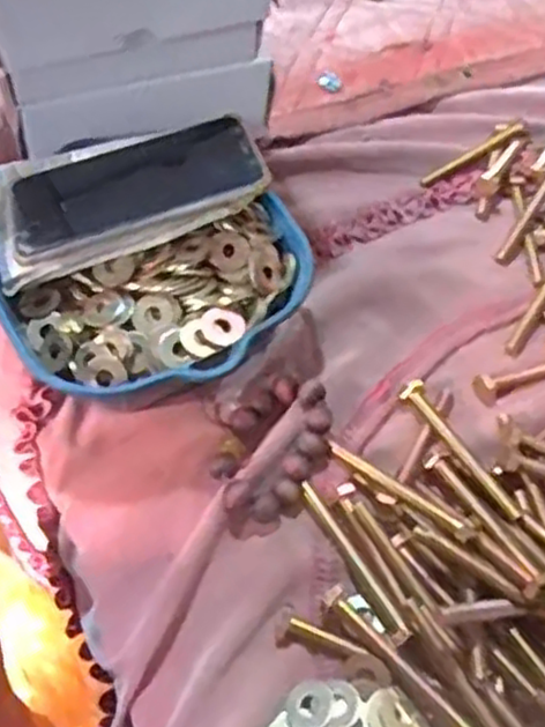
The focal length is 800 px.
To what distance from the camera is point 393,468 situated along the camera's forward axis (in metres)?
0.50

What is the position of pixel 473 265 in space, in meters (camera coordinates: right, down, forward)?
(0.147, -0.072, 0.594)

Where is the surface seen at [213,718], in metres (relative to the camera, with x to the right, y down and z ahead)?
(-0.030, 0.176, 0.414)

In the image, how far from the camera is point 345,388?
0.51 metres

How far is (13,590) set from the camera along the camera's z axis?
0.71 meters

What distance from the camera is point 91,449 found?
484mm

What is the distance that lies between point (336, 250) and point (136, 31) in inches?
8.15

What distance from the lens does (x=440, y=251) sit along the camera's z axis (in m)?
0.60

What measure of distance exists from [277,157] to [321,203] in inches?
2.05

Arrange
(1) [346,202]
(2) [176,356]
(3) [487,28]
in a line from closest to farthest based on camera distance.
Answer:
(2) [176,356]
(1) [346,202]
(3) [487,28]

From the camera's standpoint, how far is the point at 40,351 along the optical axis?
46.8 centimetres

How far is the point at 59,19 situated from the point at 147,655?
0.36m

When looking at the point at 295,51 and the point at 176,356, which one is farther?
the point at 295,51

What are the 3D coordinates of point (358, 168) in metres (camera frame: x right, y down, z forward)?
(0.068, -0.154, 0.628)

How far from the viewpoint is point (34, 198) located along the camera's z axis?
51.5 cm

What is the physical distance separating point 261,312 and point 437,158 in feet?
0.88

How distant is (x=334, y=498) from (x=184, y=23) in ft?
1.01

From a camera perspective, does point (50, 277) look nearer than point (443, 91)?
Yes

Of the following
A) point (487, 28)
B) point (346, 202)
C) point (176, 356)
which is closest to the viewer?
point (176, 356)

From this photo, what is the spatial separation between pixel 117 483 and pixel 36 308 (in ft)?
0.38

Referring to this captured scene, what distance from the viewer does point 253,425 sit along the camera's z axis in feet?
1.60

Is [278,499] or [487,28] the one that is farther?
[487,28]

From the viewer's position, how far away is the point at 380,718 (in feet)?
1.34
